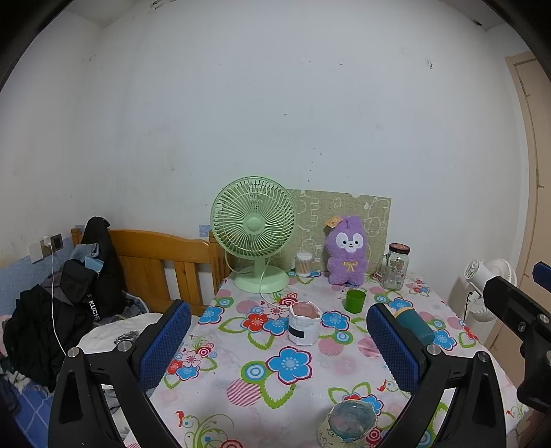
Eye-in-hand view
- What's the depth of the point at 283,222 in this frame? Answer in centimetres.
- It's about 52.9 centimetres away.
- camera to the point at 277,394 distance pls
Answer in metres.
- 0.280 metres or so.
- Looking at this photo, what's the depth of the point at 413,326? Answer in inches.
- The camera is 14.1 inches from the point at 413,326.
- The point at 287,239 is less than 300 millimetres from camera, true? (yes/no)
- No
